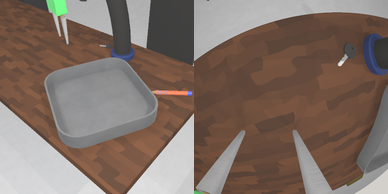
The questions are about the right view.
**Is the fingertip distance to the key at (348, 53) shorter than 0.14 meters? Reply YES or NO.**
NO.

